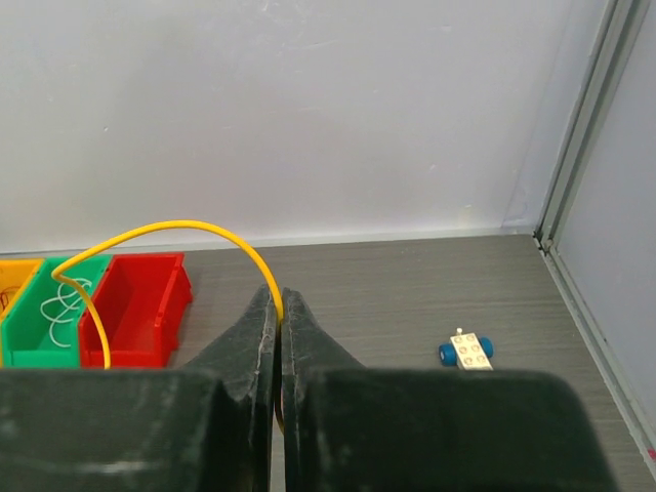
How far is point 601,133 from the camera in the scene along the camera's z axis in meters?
0.631

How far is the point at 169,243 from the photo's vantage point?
2.694 ft

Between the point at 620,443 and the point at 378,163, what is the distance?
0.469 m

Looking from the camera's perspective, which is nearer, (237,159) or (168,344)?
(168,344)

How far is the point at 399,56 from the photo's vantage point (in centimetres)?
60.7

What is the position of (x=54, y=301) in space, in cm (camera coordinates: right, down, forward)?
(-44.8, 9.2, 68.4)

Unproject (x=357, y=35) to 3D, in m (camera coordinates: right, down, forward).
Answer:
(0.037, -0.277, 0.587)

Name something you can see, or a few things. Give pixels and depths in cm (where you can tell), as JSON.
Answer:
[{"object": "wire", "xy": [158, 227]}, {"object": "small blue-wheeled block", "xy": [465, 352], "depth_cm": 57.3}]

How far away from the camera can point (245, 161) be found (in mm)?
711

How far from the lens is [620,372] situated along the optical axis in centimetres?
57.1

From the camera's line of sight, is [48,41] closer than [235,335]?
No

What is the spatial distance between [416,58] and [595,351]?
446 millimetres

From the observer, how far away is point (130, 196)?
75.5cm

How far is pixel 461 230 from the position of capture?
2.599 ft

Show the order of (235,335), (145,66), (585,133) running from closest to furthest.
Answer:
1. (235,335)
2. (145,66)
3. (585,133)

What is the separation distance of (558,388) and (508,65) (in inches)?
26.42

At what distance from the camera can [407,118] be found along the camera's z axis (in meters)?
0.665

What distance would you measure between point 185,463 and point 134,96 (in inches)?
27.82
